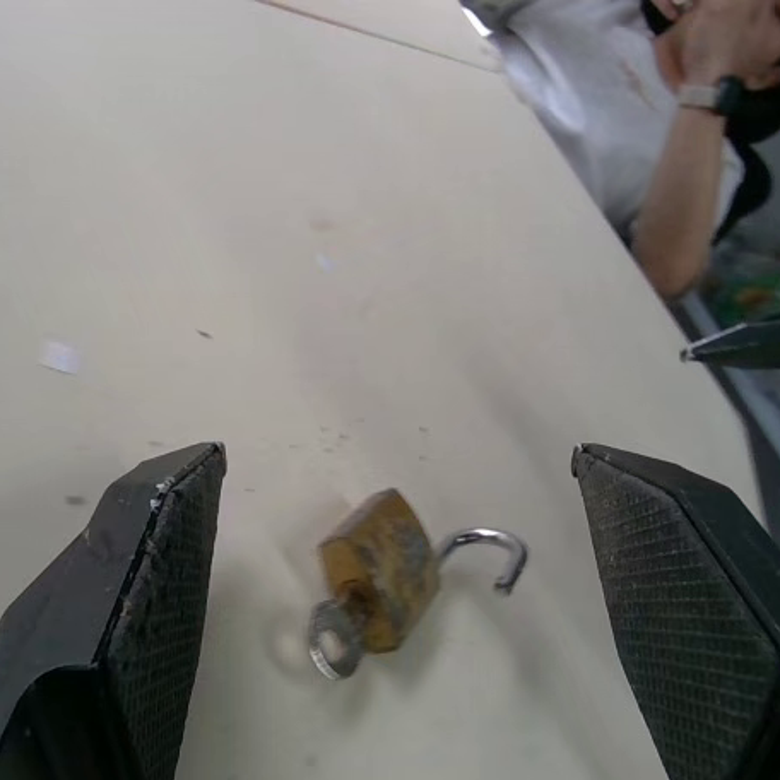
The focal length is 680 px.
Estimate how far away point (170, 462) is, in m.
0.097
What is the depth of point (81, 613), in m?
0.063
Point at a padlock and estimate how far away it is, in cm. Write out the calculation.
Pixel: (380, 563)
Endpoints: (367, 500), (423, 611)
Size in the image = √((423 − 367)² + (611 − 500)²) = 124 px
True size ≈ 2.4 cm
Distance = focal length × true size ÷ size in the image = 680 × 2.4 ÷ 124 = 13.2 cm
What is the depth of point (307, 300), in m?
0.176
